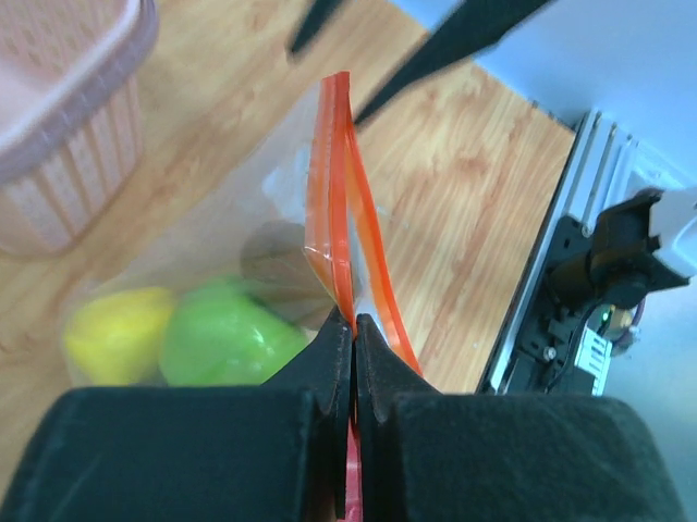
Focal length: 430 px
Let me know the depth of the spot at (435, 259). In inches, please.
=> 18.4 in
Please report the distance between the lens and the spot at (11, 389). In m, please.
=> 0.317 m
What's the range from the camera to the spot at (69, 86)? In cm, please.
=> 22.3 cm
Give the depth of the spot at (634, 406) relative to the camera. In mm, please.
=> 481 mm
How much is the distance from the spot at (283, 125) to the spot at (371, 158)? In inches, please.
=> 4.1 in
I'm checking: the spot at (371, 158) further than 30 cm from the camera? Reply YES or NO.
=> YES
